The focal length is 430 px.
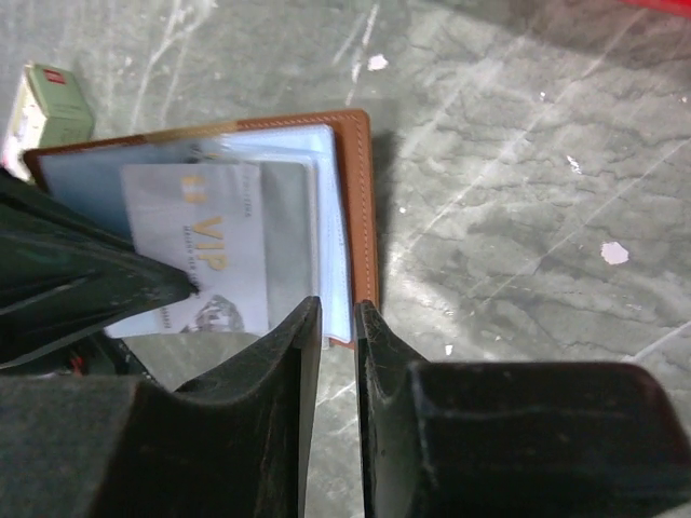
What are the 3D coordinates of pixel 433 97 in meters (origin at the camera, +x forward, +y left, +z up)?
(0.158, -0.030, 0.059)

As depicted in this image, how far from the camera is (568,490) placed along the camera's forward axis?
0.094 ft

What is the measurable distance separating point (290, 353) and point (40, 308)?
134mm

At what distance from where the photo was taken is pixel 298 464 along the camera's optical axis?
0.09m

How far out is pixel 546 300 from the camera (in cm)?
14.3

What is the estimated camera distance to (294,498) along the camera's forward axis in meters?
0.08

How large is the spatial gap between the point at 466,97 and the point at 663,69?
0.06 meters

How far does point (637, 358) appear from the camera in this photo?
0.13 metres

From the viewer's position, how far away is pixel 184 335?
28.7 centimetres

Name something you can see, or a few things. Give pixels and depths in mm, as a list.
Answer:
- small box [49,103]: 308 mm

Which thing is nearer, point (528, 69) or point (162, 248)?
point (528, 69)

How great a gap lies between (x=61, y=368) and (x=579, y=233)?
16.66 inches

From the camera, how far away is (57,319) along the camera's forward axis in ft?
0.57

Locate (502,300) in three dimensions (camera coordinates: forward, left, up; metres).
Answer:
(0.152, -0.053, -0.016)

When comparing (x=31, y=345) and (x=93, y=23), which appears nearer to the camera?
(x=31, y=345)

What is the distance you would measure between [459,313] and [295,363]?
0.293ft

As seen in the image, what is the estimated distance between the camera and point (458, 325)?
0.536 feet

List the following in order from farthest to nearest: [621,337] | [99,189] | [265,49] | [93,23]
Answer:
[93,23], [265,49], [99,189], [621,337]
